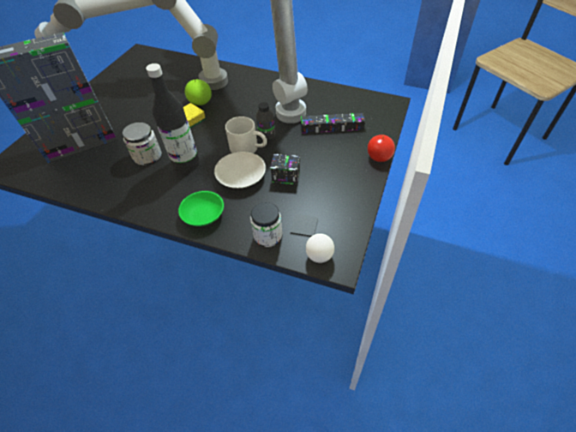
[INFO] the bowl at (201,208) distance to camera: 102.2 centimetres
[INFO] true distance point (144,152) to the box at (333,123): 55.0 centimetres
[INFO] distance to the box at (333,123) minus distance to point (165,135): 16.6 centimetres
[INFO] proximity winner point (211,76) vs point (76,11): Point (76,11)
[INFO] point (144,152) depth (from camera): 109.7 centimetres
